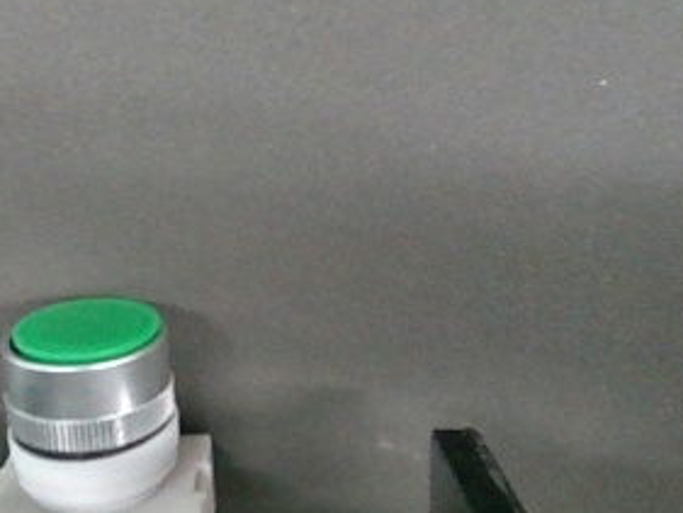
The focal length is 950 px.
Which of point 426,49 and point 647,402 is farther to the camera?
point 647,402

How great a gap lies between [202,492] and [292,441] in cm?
2.3

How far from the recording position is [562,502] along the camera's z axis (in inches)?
7.25

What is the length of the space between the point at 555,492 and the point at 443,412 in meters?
0.03

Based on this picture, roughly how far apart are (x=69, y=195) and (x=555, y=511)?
0.10 m

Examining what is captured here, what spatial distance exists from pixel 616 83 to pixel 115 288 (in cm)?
9.2

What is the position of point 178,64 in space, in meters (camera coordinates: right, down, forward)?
(-0.027, -0.032, 0.153)

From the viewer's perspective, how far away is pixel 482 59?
6.19 inches

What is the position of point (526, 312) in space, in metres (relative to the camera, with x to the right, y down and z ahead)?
(0.032, 0.009, 0.172)

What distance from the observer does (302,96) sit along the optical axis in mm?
157

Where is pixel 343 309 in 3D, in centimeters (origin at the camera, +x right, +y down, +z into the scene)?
(0.0, 0.9, 16.9)

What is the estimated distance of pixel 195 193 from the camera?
16.1 cm

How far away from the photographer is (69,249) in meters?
0.16

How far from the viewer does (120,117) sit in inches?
6.11

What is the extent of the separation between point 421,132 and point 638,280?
4.6cm

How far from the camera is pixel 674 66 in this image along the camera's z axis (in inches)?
6.32

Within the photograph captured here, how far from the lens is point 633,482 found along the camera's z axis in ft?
0.60

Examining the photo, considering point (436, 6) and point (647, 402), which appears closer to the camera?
point (436, 6)

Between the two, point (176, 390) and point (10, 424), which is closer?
point (10, 424)

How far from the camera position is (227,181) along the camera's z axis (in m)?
0.16
